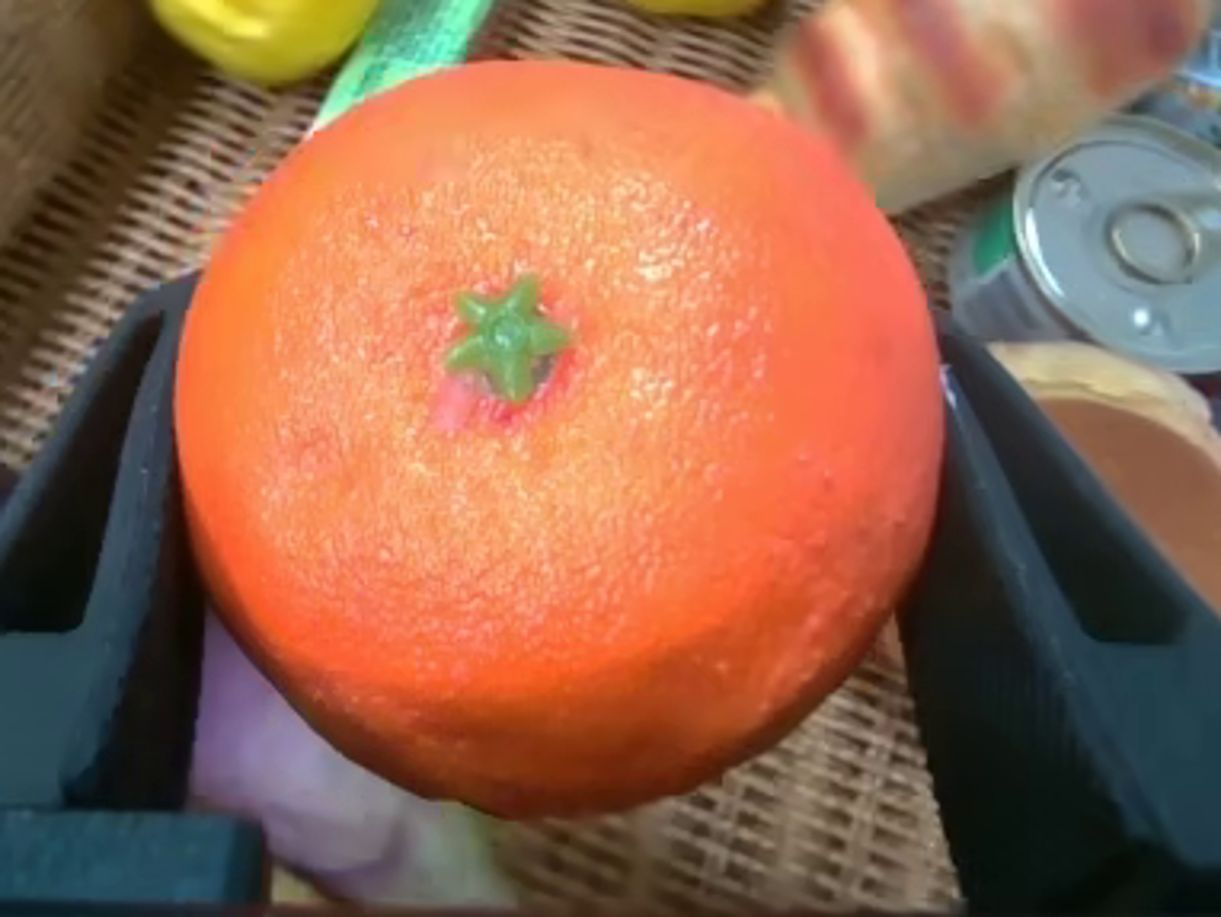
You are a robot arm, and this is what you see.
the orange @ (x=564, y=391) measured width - 6.8 centimetres
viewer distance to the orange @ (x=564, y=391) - 8.4 centimetres
